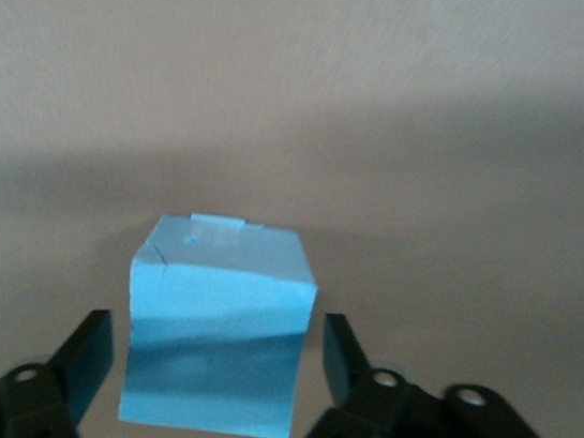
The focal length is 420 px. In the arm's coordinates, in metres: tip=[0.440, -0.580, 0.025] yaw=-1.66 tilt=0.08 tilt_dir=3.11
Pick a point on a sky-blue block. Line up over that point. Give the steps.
Sky-blue block: pixel (218, 342)
Where the gripper would land: (218, 342)
Error right in the image: about 0.003 m
Error up in the image: about 0.015 m
Image right, in the arm's axes = (cos(yaw), sin(yaw)) = (cos(-1.66), sin(-1.66)) = (-0.089, -0.996)
Image up, in the arm's axes = (-sin(yaw), cos(yaw)) = (0.996, -0.089)
Move = error right * image right + error up * image up = 0.003 * (-0.089, -0.996) + 0.015 * (0.996, -0.089) = (0.015, -0.004) m
Target = tip + move = (0.440, -0.580) + (0.015, -0.004) = (0.455, -0.584) m
Length of the move = sqrt(0.015^2 + (-0.004)^2) = 0.016 m
Lined up before moving (within 0.02 m)? 0.016 < 0.02, so yes
